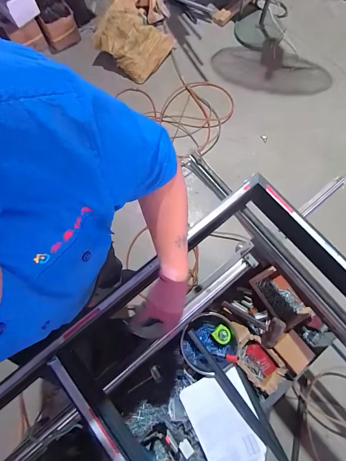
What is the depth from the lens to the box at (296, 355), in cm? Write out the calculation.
Edges: (282, 338), (307, 366)
True span across the line of sight ≈ 14.4 cm
Span in the image = √((307 - 282)² + (366 - 338)²) = 38 px
Focal length ≈ 250 px
Distance = focal length × true span / span in the image = 250 × 14.4 / 38 = 94.7 cm
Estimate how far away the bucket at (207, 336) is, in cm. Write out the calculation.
Edges: (208, 312), (208, 377)
True span across the line of sight ≈ 25.2 cm
Span in the image = 377 - 312 = 65 px
Distance = focal length × true span / span in the image = 250 × 25.2 / 65 = 96.9 cm
